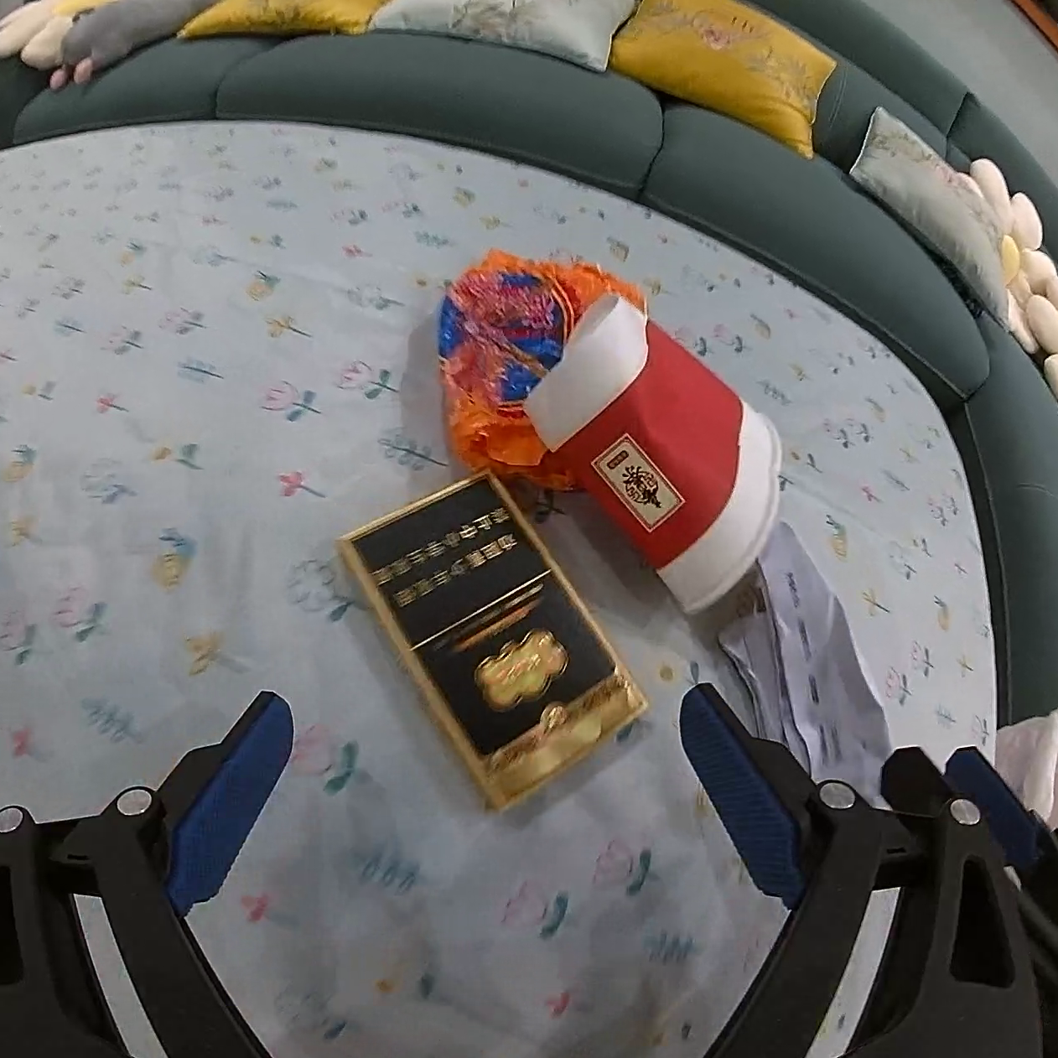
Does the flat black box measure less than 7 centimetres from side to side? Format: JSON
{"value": true}

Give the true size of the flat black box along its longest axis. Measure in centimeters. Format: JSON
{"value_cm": 9.0}

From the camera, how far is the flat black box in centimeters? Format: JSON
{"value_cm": 14.5}

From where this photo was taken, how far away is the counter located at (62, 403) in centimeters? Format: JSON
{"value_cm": 16.1}

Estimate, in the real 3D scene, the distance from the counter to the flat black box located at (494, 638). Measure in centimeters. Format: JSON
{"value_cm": 20.3}

